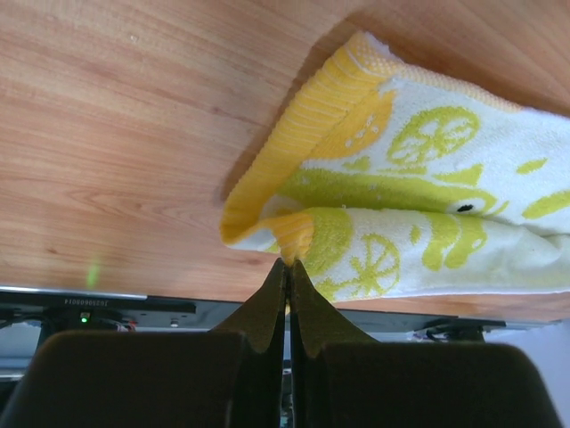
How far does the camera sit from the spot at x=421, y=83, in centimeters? The depth of the spot at x=421, y=83 is 11.1 cm.
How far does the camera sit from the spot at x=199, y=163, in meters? The spot at x=199, y=163 sits 0.149 m from the camera.
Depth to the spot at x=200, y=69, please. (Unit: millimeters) The estimated depth of the spot at x=200, y=69 from the camera is 106 mm.
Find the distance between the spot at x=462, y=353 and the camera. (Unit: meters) The z-distance from the camera to the spot at x=462, y=353 is 0.032 m.
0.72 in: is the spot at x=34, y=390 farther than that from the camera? yes
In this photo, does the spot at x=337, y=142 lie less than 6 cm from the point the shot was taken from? no
